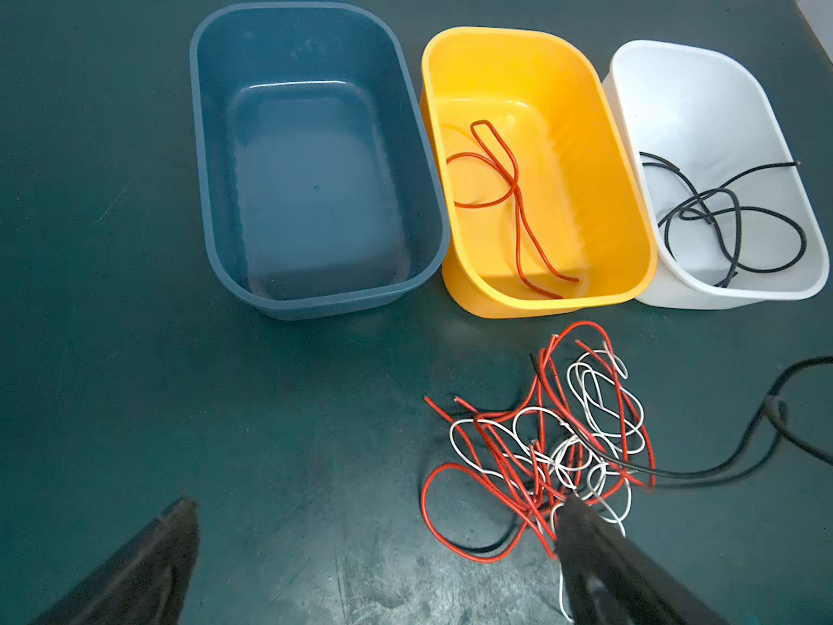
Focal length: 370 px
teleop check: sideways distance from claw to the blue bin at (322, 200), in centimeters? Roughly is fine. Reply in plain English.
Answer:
Measured left/right from the fingertips, the blue bin at (322, 200) sits 5 cm left.
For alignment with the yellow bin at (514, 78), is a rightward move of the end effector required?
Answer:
Yes
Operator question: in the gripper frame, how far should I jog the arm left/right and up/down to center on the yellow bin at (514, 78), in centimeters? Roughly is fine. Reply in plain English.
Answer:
The alignment correction needed for the yellow bin at (514, 78) in the gripper's frame is 14 cm right and 12 cm up.
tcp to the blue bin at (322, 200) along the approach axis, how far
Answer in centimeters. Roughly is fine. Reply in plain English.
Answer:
The along-axis distance from the fingertips to the blue bin at (322, 200) works out to 27 cm.
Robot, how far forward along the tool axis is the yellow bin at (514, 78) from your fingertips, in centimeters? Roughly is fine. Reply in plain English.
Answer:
Projected onto the approach axis, the distance from the fingertips to the yellow bin at (514, 78) comes to 36 cm.
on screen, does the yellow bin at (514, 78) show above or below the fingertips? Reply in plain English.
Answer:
In the photo, the yellow bin at (514, 78) is above the fingertips.
